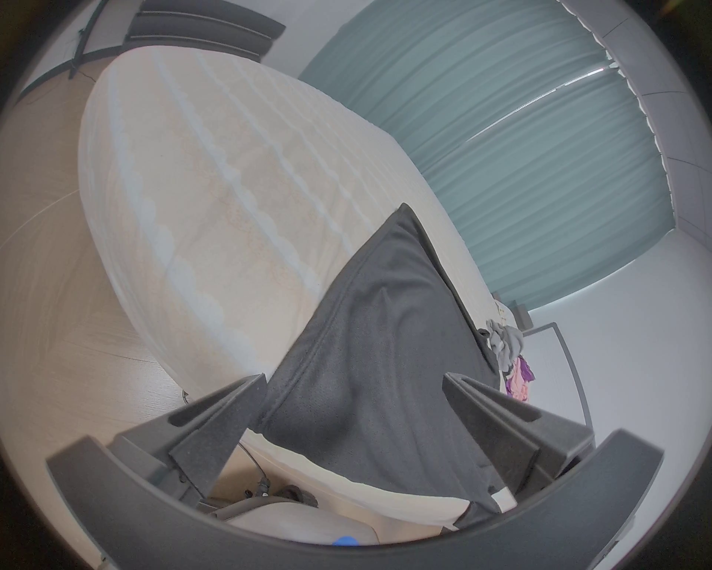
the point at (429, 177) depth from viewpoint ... 1402 millimetres
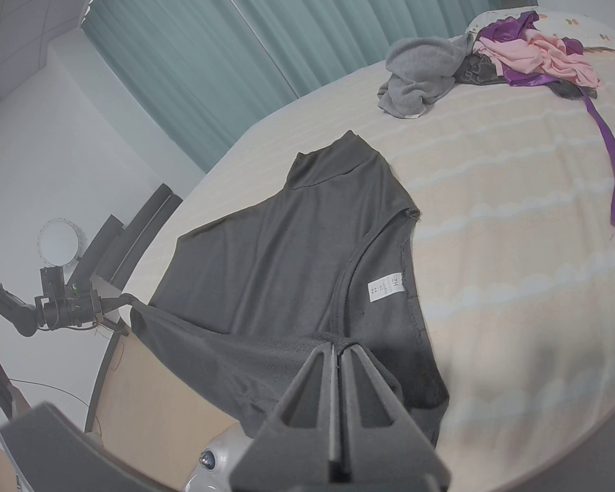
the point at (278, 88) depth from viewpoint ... 1434 millimetres
